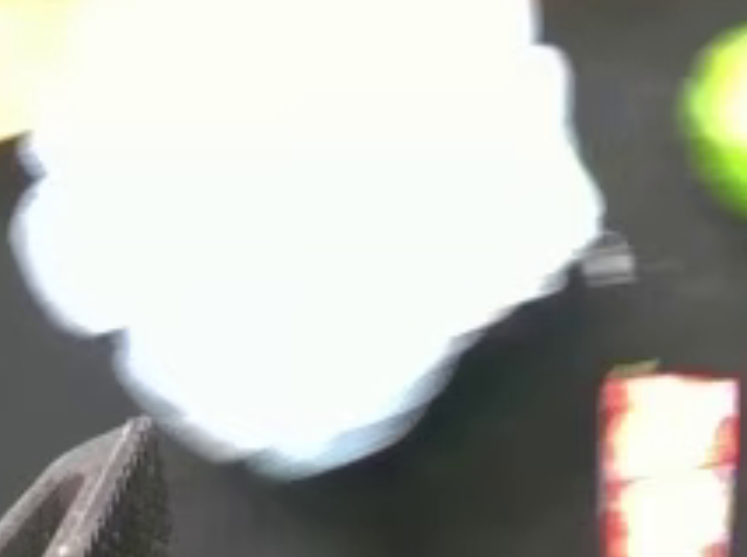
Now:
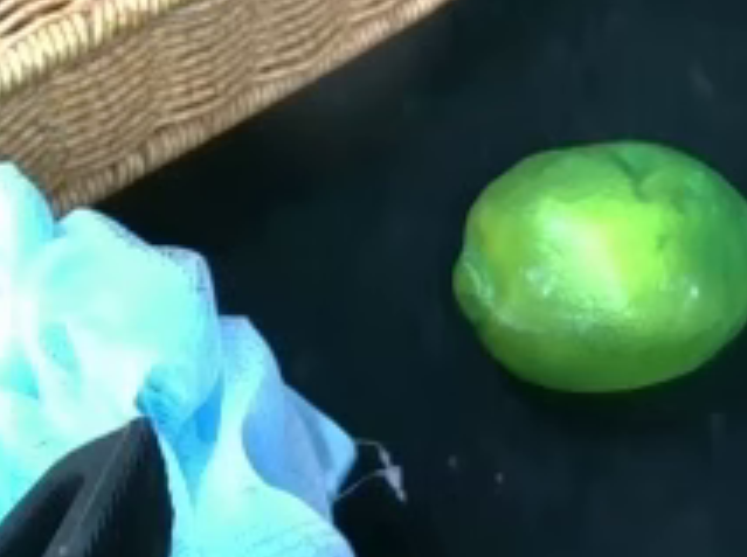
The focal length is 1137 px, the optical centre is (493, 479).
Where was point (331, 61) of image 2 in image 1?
out of view
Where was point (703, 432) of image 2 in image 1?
out of view
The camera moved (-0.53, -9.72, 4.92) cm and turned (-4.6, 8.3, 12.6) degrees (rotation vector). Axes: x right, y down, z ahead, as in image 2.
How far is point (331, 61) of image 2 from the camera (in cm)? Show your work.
Same point in image 1: out of view, so can't triangulate
Depth by eye ≈ 33.5 cm
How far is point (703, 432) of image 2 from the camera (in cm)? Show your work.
Same point in image 1: out of view, so can't triangulate
Depth by eye ≈ 32.0 cm
